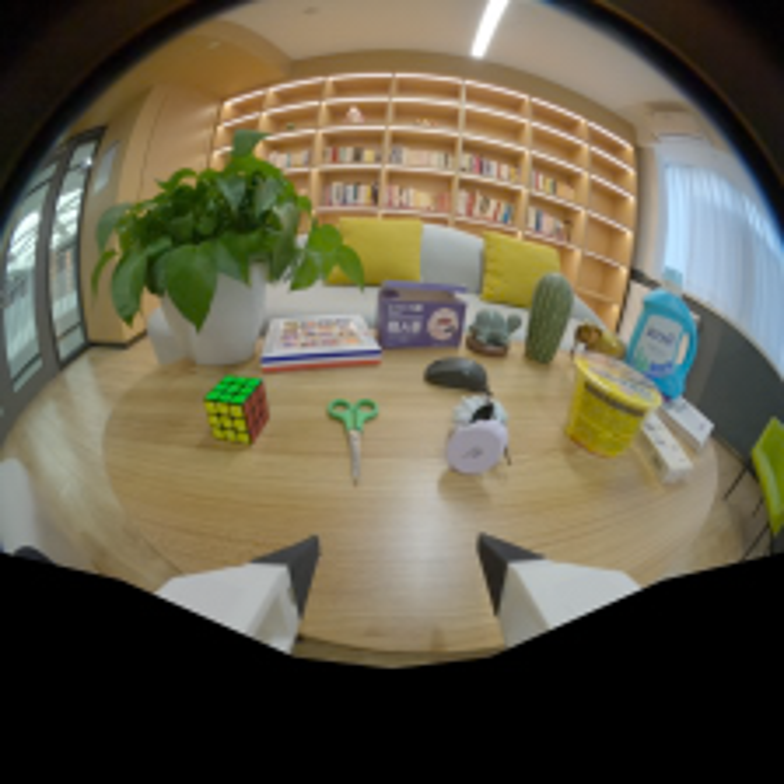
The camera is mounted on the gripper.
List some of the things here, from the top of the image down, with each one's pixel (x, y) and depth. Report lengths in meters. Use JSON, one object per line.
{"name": "yellow pillow", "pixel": [390, 250], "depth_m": 1.213}
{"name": "yellow pillow", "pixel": [512, 267], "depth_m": 1.221}
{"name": "green cactus", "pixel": [551, 309], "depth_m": 0.504}
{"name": "purple box", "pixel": [411, 313], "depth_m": 0.523}
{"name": "potted green plant", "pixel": [229, 316], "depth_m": 0.395}
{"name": "green cactus", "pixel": [488, 327], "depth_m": 0.554}
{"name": "book", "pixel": [313, 341], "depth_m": 0.498}
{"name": "black computer mouse", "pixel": [456, 372], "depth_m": 0.435}
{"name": "yellow plastic tub", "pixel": [610, 404], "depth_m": 0.282}
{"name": "rubik's cube", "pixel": [236, 407], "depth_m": 0.284}
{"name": "green scissors", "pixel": [355, 418], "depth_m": 0.356}
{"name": "white round device", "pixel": [474, 446], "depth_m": 0.275}

